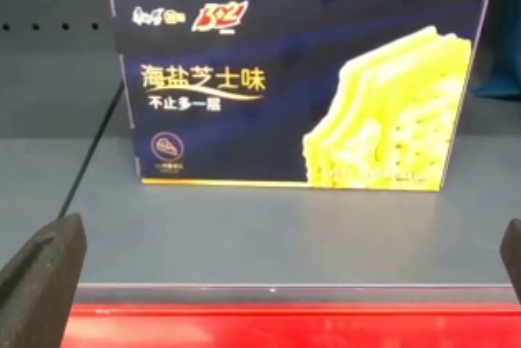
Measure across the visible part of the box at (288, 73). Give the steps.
Actual span ≈ 18.1 cm
Opposite edges: (124, 71), (467, 76)
Span in pixels = √((467 - 124)² + (76 - 71)²) = 343 px
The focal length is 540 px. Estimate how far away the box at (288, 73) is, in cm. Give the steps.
Distance = focal length · actual span / span in pixels = 540 · 18.1 / 343 = 28.5 cm
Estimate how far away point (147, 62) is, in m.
0.275
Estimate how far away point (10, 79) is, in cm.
42.3
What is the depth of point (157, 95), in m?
0.287
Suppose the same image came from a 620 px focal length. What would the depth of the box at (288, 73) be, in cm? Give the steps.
Distance = focal length · actual span / span in pixels = 620 · 18.1 / 343 = 32.7 cm
